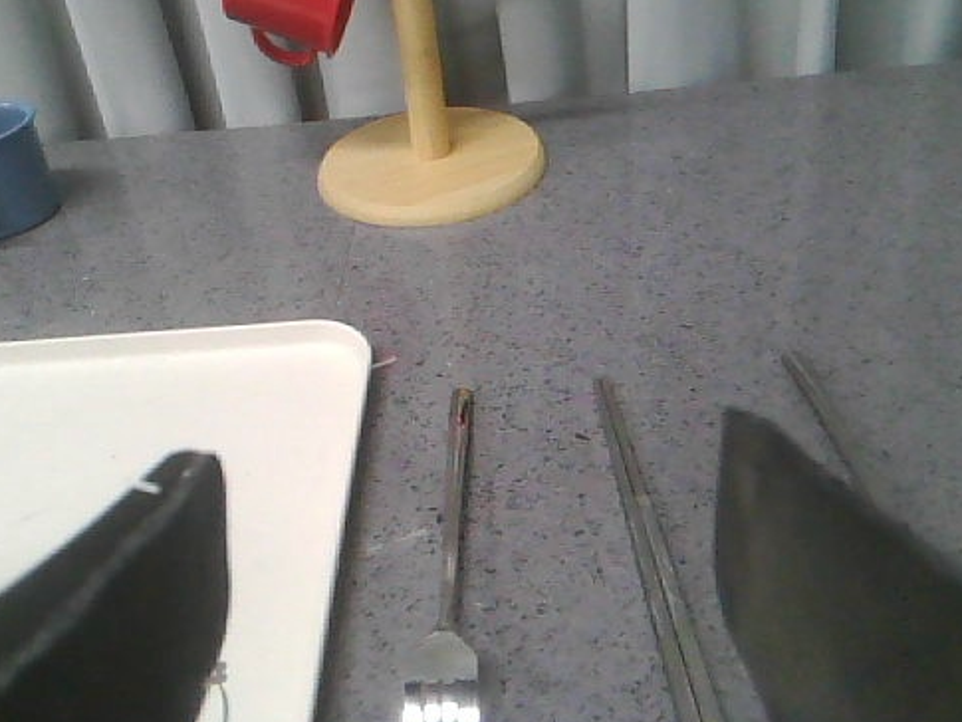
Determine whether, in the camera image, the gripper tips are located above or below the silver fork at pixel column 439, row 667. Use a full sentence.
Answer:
In the camera image, the gripper tips are above the silver fork at pixel column 439, row 667.
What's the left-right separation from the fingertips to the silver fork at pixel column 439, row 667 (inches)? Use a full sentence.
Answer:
Relative to the jaws, the side-to-side position of the silver fork at pixel column 439, row 667 is 0.4 in left.
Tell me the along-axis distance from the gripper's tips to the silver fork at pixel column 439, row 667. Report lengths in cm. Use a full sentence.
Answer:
The forward offset of the silver fork at pixel column 439, row 667 from the gripper's fingertips along the gripper's axis is 16.1 cm.
